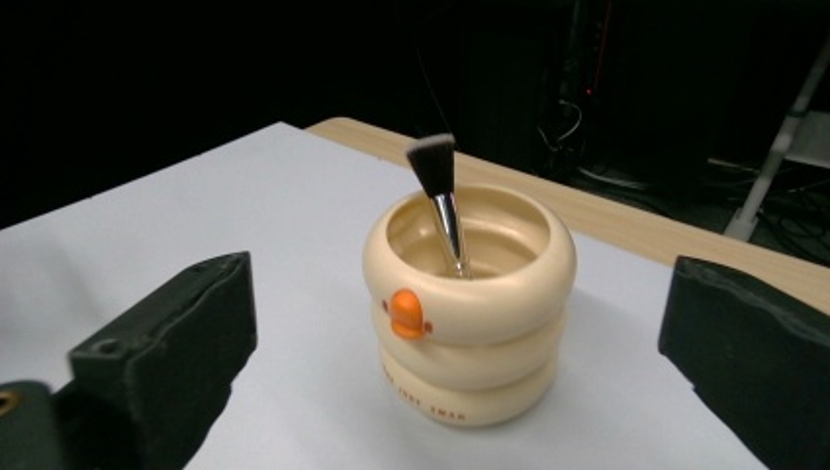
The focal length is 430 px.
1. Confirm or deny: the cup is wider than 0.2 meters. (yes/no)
No
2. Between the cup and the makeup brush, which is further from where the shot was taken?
makeup brush
